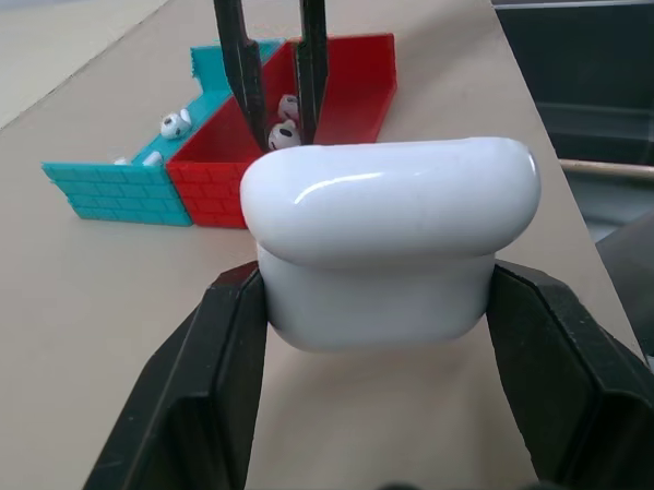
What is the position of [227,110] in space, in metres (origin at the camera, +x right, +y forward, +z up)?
(-0.050, 0.218, 0.067)

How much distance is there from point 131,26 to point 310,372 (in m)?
0.527

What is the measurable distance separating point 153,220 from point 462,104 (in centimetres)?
17.7

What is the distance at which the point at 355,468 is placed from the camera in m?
0.105

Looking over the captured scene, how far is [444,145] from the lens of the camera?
7.3 cm

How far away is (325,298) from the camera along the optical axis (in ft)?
0.284

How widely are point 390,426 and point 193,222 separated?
13.1 cm

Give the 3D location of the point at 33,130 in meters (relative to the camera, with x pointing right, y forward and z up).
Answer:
(-0.218, 0.322, 0.085)

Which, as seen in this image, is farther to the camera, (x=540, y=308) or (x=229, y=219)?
(x=229, y=219)

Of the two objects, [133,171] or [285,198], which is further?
[133,171]

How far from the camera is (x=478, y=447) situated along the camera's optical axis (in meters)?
0.103

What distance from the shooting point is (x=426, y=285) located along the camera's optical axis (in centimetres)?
8.5

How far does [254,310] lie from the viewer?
8.6cm

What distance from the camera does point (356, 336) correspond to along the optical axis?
9.4 centimetres

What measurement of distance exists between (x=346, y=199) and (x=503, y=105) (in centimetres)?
20.4

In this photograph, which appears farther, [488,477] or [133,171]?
[133,171]

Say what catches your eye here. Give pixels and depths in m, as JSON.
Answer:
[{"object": "case", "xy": [389, 239], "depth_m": 0.070}]

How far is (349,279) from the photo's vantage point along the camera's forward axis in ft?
0.275
